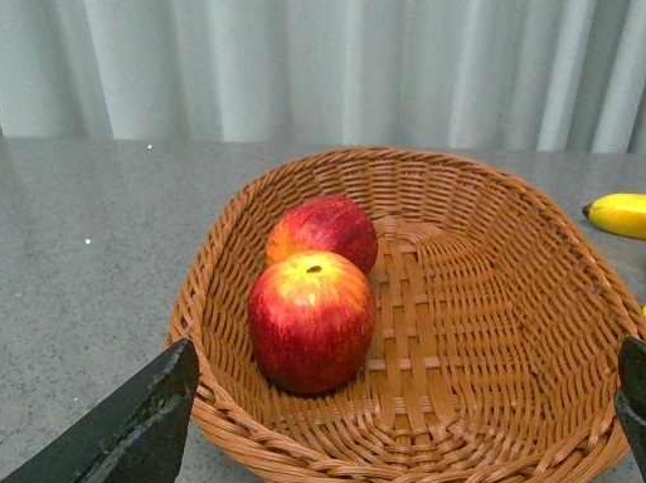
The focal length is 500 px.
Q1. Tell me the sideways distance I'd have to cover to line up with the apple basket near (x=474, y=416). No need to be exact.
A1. Right by 5 cm.

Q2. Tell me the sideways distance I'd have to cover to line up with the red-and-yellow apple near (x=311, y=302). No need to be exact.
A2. Left by 3 cm.

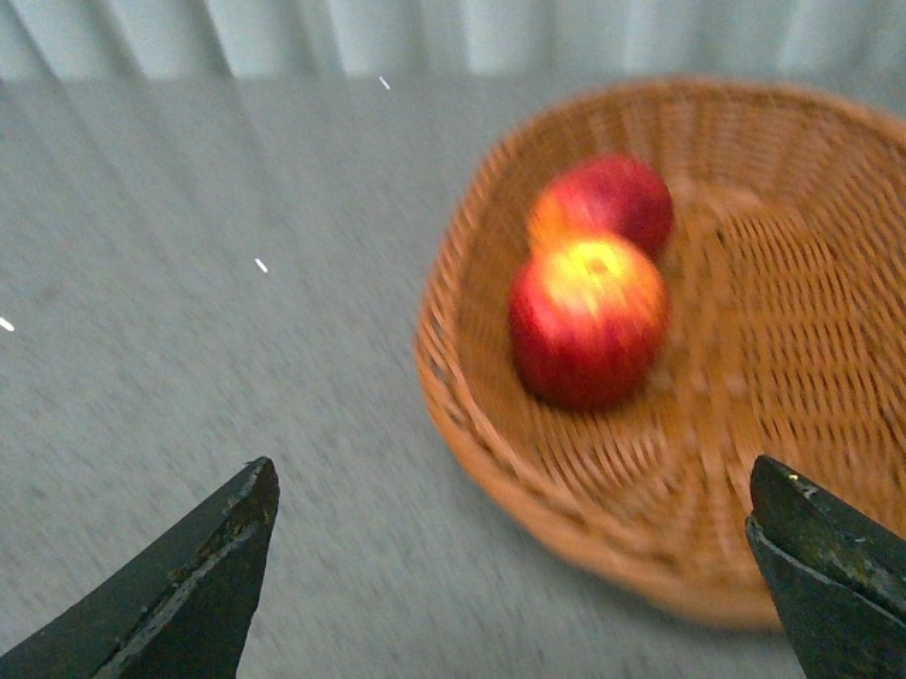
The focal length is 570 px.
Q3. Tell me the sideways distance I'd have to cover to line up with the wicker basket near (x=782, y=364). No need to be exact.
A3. Right by 14 cm.

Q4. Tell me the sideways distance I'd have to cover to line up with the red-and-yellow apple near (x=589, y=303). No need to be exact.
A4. Right by 4 cm.

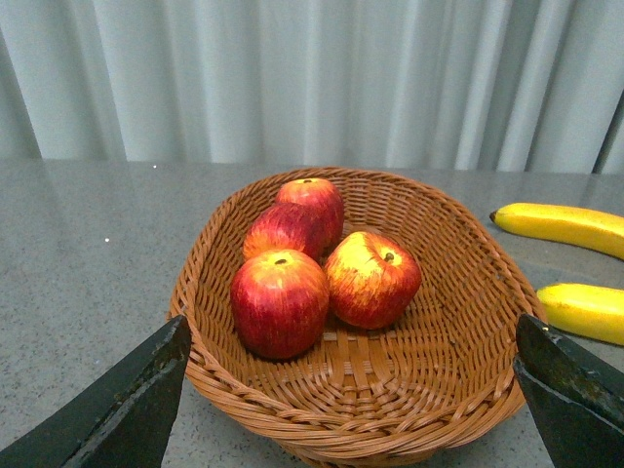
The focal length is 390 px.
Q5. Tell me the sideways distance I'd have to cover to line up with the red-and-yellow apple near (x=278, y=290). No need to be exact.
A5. Left by 3 cm.

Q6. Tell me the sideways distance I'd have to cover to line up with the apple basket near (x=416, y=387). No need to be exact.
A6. Right by 6 cm.

